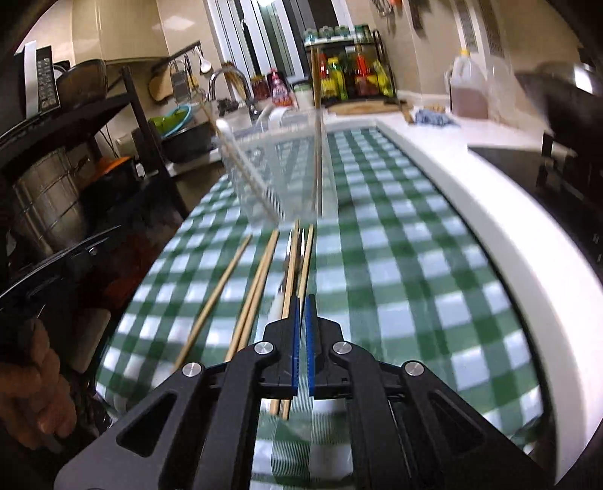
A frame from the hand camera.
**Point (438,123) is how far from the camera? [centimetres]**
It's 45.5 centimetres away.

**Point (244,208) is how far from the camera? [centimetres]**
It's 34.6 centimetres away.

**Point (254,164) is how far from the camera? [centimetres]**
It's 29.5 centimetres away.

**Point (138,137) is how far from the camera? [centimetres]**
It's 79.4 centimetres away.

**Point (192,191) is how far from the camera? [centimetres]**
It's 86.9 centimetres away.

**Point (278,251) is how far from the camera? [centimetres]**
It's 29.9 centimetres away.

